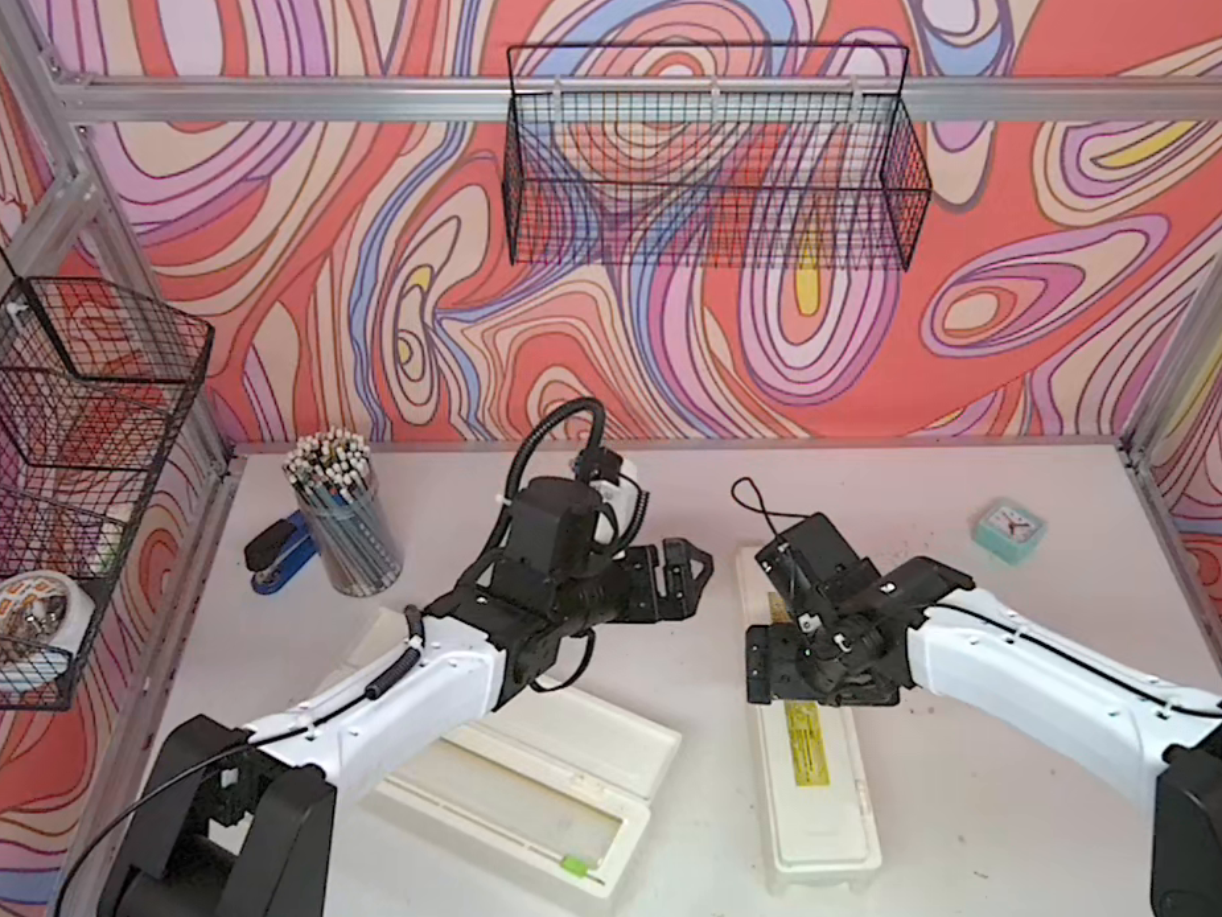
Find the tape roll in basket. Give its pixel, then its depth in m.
(31, 608), 0.743 m
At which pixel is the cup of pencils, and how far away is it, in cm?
(333, 472), 95.3 cm
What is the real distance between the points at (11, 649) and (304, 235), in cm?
53.0
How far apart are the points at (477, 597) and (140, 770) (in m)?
0.510
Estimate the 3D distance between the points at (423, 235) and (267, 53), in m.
0.223
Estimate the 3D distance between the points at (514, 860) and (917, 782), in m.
0.392
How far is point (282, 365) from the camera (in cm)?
116.0
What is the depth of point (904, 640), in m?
0.620
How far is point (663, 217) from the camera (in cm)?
103.1
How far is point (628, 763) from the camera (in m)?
0.877
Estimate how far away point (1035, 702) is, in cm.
55.2
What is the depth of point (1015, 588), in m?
1.092
